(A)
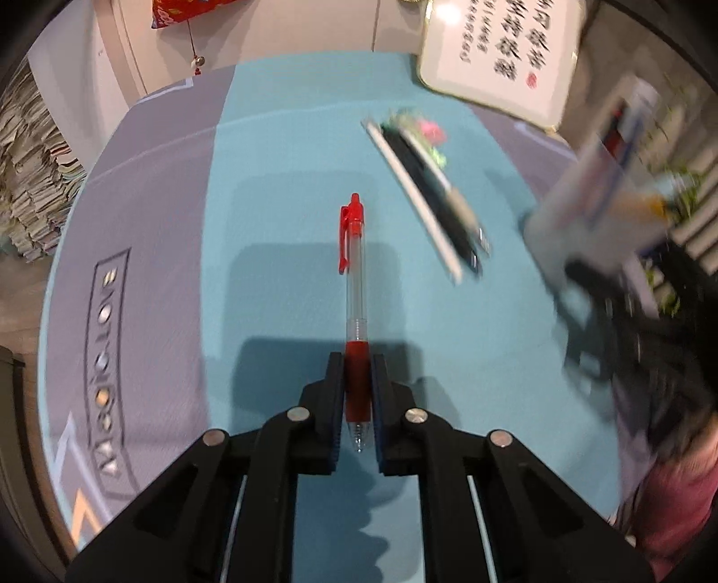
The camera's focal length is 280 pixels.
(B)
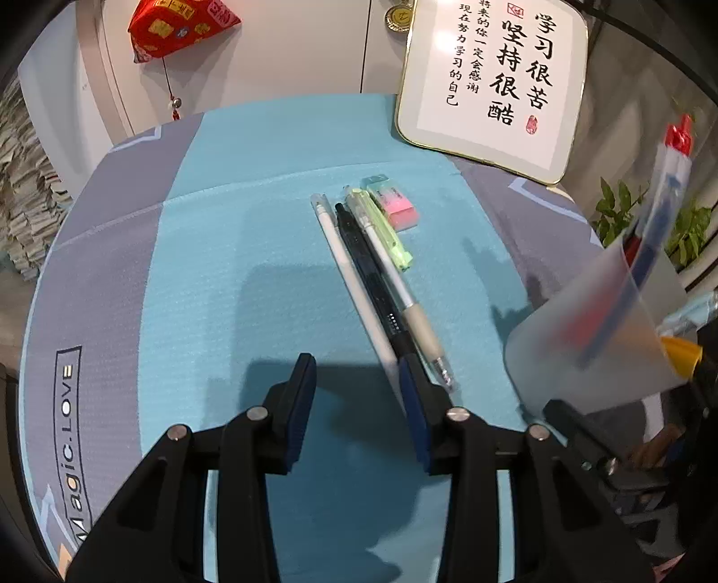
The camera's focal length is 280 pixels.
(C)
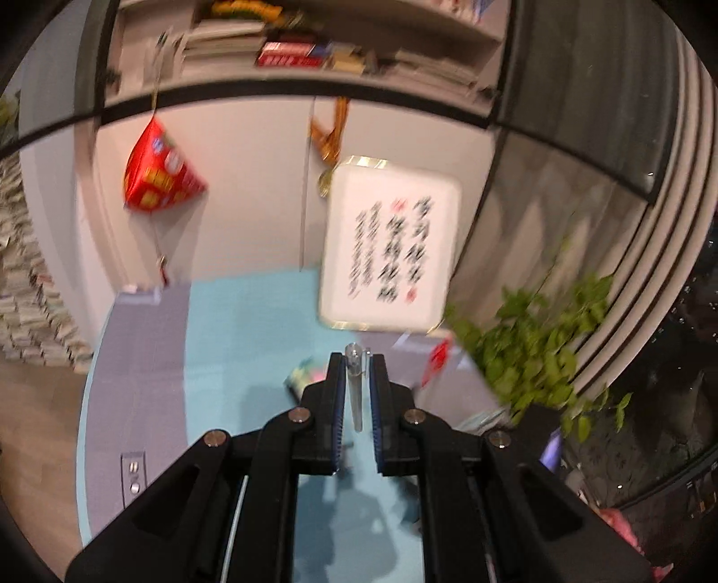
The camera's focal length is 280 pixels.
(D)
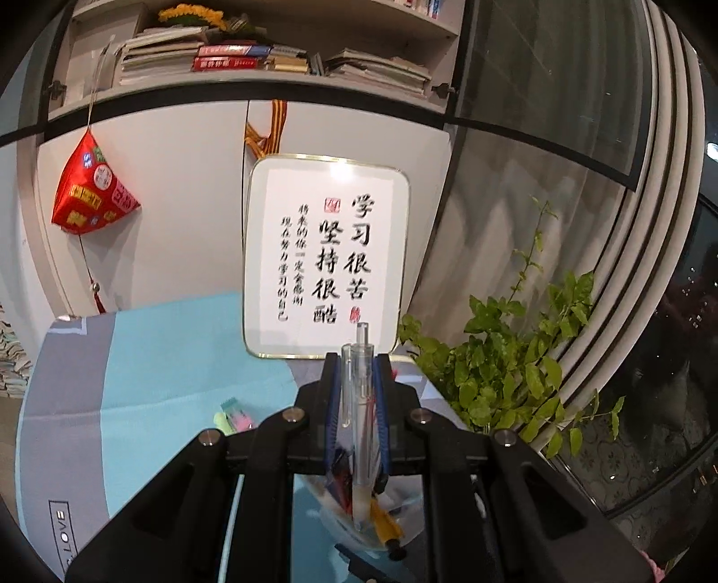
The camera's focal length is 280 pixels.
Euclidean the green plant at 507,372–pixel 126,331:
720 millimetres
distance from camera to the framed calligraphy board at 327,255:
314 millimetres
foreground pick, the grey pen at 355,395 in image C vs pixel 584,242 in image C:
the grey pen at 355,395 in image C
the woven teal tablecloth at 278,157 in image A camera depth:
176 millimetres
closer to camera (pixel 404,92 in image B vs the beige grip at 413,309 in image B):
the beige grip at 413,309 in image B
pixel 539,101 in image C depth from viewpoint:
509 millimetres
